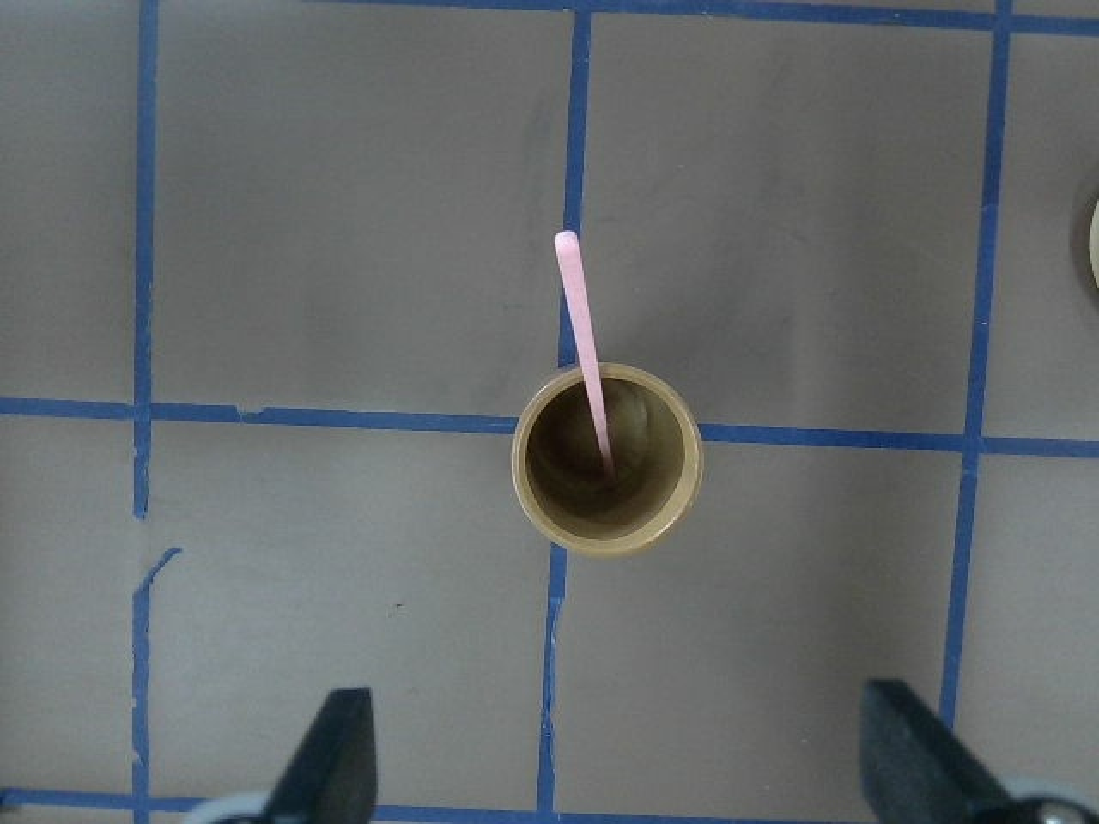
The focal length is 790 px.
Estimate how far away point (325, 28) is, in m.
0.444
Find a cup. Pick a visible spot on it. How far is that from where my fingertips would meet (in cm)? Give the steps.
Where the fingertips would meet: pixel (613, 705), depth: about 16.0 cm
Cup: pixel (601, 515), depth: about 39.2 cm
Ahead = object depth - fingertip depth = 39.2 - 16.0 = 23.2 cm
Right of the fingertips: about 1.0 cm
Down from the fingertips: about -0.6 cm
Total distance = sqrt(ahead^2 + right^2 + down^2) = sqrt(23.2^2 + 1.0^2 + (-0.6)^2) = 23.2 cm
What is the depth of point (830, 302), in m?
0.456
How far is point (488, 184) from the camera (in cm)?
45.1
